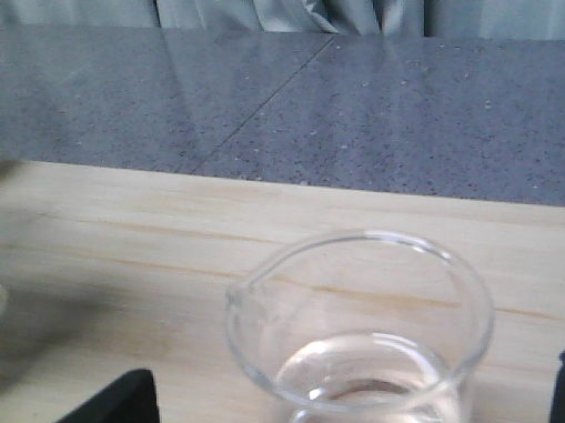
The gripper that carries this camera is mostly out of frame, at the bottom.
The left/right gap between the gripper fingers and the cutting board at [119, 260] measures 9.5 cm to the left.
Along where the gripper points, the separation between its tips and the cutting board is 10.6 cm.
